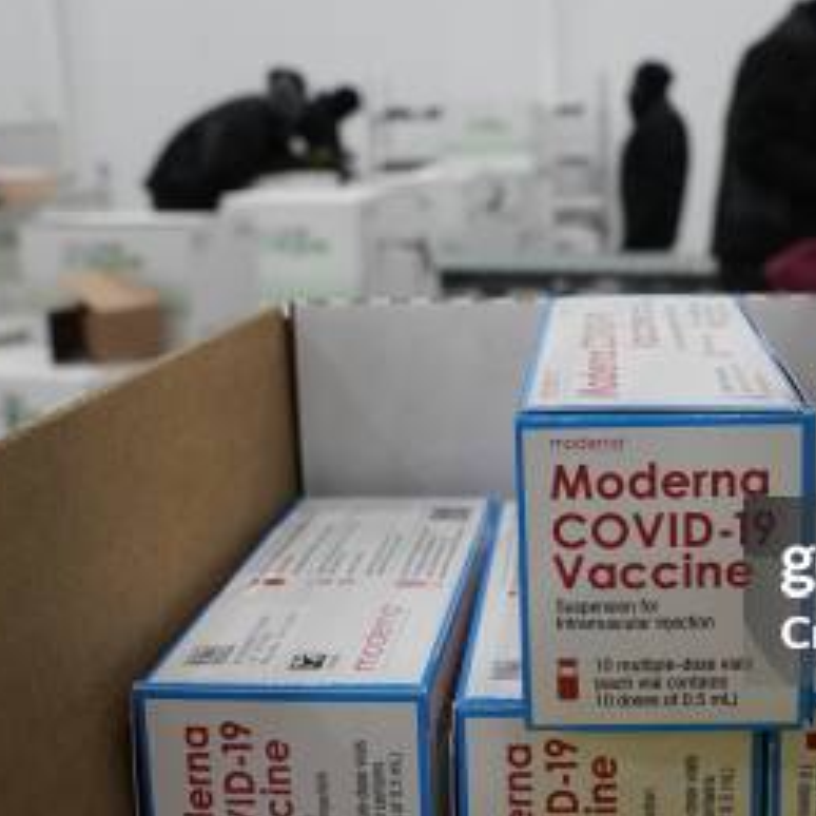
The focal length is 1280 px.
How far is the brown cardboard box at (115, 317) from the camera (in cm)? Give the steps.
Endpoints: (46, 317), (167, 317)
True size ≈ 7.4 cm
Size in pixels = 167 - 46 = 121 px
Distance = focal length * true size / size in pixels = 1280 * 7.4 / 121 = 78.3 cm
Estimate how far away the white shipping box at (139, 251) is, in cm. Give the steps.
Endpoints: (26, 279), (257, 279)
True size ≈ 14.5 cm
Size in pixels = 257 - 26 = 231 px
Distance = focal length * true size / size in pixels = 1280 * 14.5 / 231 = 80.3 cm
